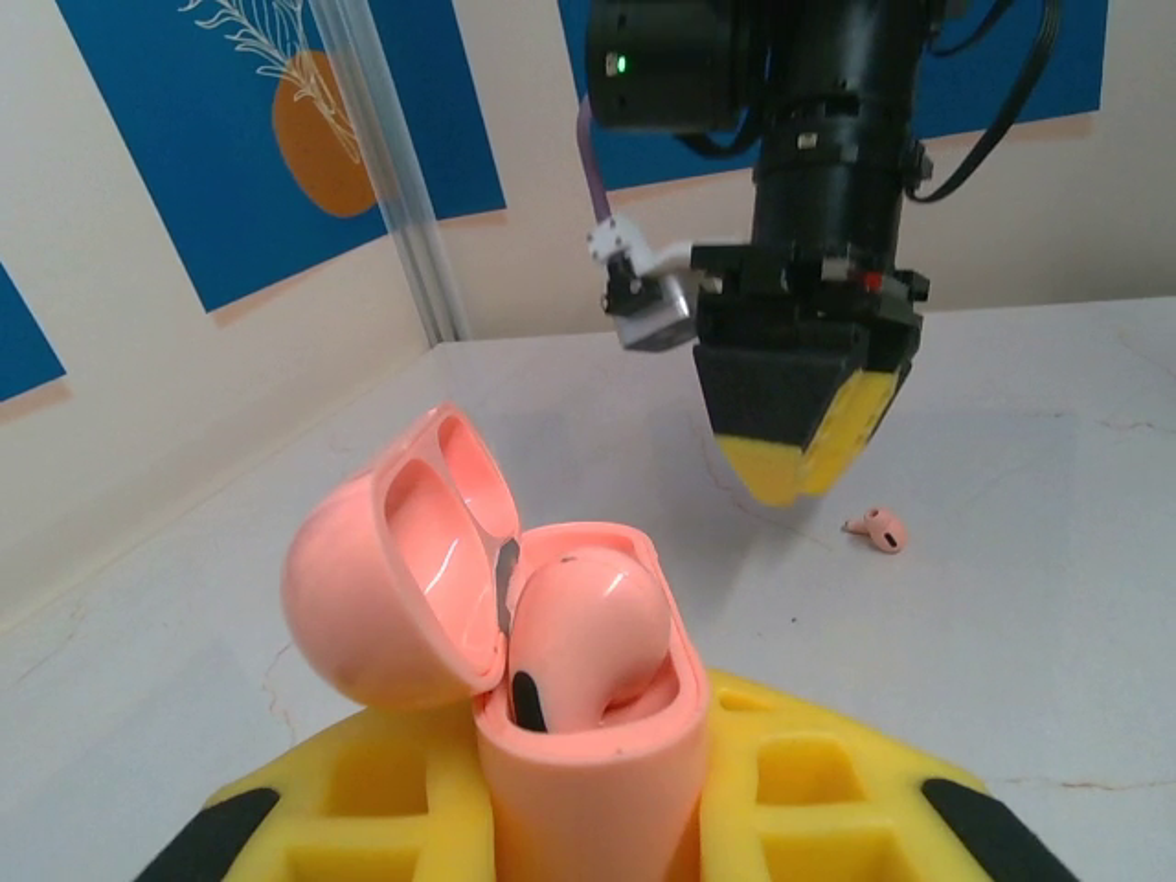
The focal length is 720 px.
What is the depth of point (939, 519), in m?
0.35
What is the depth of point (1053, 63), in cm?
52.3
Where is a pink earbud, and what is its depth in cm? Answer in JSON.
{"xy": [590, 633], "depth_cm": 7.2}
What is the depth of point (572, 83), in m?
0.68
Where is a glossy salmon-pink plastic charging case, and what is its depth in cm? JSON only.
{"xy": [397, 565], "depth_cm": 6.4}
